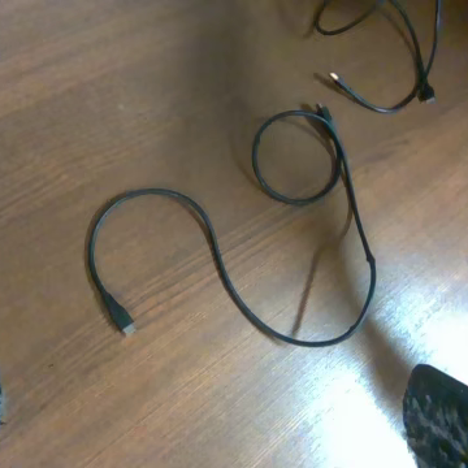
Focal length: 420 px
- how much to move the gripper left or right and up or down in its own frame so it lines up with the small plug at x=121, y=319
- left by 0.087 metres and down by 0.186 metres
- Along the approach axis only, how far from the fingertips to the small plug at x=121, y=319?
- about 0.266 metres
